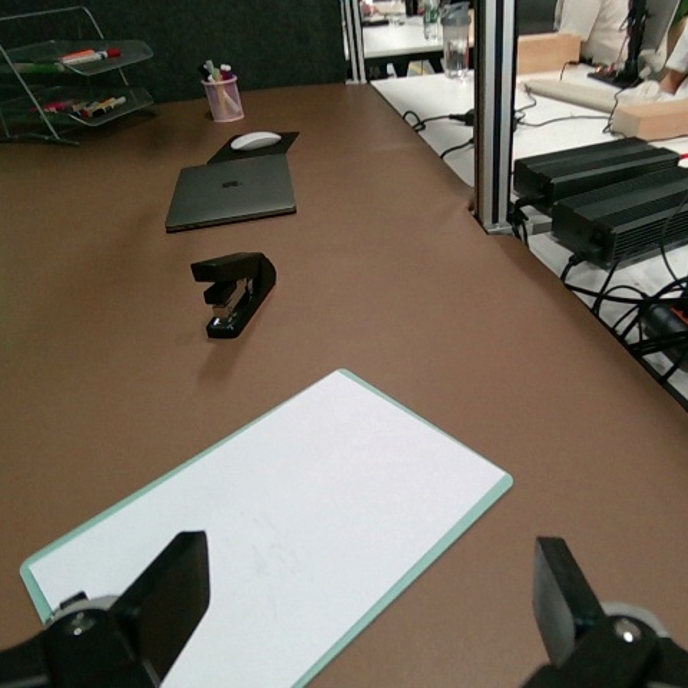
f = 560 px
From the fingertips, the distance to the clipboard seen at (274,531) comes to 28 centimeters.
